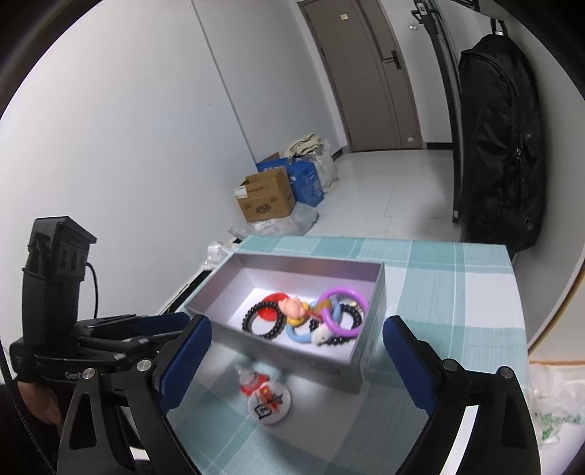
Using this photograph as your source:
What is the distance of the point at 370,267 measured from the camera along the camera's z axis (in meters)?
0.189

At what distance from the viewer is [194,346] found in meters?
0.085

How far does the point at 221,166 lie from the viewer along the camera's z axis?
1.110m

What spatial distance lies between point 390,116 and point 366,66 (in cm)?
58.3

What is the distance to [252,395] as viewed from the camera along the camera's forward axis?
0.563 feet

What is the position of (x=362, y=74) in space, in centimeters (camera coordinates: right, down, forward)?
(64.2, -178.3, 165.0)

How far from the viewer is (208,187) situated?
107.0 centimetres

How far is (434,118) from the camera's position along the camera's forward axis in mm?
1586

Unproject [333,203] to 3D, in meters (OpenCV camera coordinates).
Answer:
(0.225, -0.320, 1.403)

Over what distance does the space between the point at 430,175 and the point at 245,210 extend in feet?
4.229

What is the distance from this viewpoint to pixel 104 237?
66.1 centimetres

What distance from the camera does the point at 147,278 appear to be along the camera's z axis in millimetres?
848

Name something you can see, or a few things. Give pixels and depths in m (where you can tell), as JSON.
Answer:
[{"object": "open grey box", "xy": [292, 360], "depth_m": 0.154}, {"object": "plastic bag", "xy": [548, 409]}, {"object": "black bead bracelet", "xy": [261, 322]}, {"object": "red charm", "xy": [252, 382], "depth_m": 0.177}, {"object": "purple ring", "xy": [342, 311]}, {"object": "round white badge", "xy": [268, 402], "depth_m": 0.161}]

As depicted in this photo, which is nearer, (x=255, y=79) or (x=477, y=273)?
(x=477, y=273)

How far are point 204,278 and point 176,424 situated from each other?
960 millimetres

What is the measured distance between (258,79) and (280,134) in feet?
1.502

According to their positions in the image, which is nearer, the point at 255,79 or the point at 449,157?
the point at 255,79

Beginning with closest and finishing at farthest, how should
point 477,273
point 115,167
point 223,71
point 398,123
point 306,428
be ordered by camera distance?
point 306,428 < point 477,273 < point 115,167 < point 223,71 < point 398,123
